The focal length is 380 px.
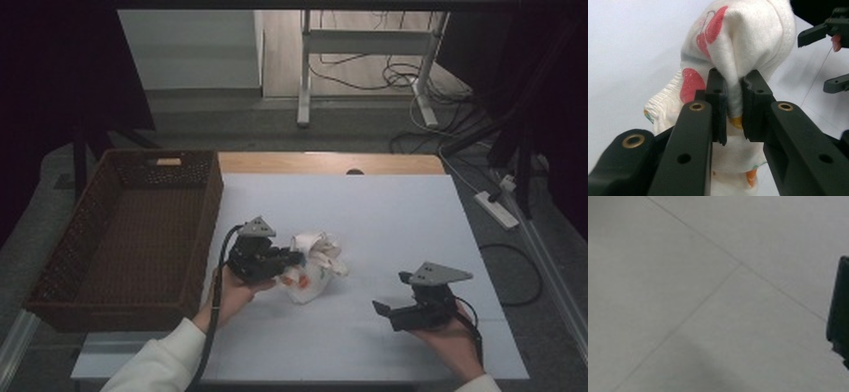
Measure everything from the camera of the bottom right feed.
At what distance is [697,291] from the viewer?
0.547ft

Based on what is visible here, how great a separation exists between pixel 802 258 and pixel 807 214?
1.05 inches

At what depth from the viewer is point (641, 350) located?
15.0 cm

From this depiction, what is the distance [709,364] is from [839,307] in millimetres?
71

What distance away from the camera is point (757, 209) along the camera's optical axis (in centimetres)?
19.3

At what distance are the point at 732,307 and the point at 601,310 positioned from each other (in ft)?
0.180

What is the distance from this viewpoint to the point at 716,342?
0.515 ft

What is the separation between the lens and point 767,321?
0.164 metres

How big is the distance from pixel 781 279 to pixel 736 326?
0.103 ft

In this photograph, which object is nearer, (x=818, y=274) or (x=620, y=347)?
(x=620, y=347)

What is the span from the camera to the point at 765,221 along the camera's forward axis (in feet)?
0.623

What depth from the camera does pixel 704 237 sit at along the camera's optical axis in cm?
18.1

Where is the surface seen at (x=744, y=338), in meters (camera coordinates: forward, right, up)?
(0.159, 0.009, -0.017)

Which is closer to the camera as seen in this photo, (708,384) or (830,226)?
(708,384)

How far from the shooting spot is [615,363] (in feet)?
0.481

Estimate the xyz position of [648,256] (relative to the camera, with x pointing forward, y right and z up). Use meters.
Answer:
(0.172, -0.032, 0.017)

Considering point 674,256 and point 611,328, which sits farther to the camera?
point 674,256

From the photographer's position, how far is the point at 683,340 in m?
0.155

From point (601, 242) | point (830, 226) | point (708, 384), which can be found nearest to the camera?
point (708, 384)

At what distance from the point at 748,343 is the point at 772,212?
7.0 centimetres

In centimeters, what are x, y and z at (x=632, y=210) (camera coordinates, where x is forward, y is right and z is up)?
(18.3, -4.2, 4.1)

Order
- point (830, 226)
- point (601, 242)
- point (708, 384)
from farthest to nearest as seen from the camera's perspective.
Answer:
1. point (830, 226)
2. point (601, 242)
3. point (708, 384)
